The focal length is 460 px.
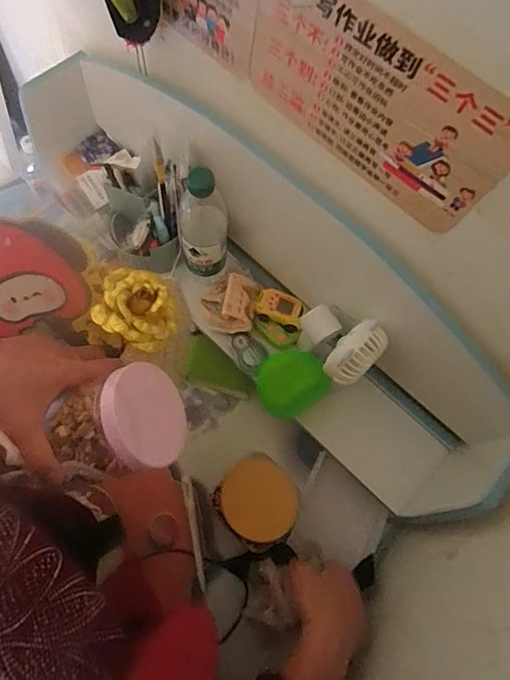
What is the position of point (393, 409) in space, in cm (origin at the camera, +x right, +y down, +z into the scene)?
(18.7, 9.3, 65.3)

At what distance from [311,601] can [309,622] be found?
0.02 meters

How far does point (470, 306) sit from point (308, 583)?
334 mm

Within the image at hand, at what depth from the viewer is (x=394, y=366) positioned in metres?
0.63

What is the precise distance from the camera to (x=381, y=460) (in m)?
0.65

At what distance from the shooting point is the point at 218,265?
2.110 ft

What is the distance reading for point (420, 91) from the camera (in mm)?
344

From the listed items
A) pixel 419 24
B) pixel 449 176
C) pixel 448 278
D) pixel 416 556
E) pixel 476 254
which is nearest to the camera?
pixel 419 24

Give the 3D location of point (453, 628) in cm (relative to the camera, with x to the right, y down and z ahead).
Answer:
(17.5, 25.5, 43.9)

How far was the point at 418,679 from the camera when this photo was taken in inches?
16.87

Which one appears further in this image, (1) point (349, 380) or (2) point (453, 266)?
(1) point (349, 380)

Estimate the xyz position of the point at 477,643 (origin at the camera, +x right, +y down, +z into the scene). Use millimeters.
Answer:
(177, 243, 400)

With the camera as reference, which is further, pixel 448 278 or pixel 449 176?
pixel 448 278

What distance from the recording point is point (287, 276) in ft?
2.15

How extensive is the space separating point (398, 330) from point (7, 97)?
100.5 centimetres

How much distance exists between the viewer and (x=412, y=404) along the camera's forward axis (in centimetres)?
64.6

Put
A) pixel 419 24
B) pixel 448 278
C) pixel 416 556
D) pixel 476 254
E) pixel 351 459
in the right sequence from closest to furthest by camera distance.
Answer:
pixel 419 24
pixel 476 254
pixel 448 278
pixel 416 556
pixel 351 459

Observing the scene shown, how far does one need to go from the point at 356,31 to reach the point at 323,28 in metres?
0.03

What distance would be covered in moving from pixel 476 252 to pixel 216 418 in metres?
0.44

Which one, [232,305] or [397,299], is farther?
[232,305]

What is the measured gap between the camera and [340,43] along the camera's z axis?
35.9cm

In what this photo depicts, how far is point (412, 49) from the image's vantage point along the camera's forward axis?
327 mm

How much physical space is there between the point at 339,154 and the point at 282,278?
0.23 metres
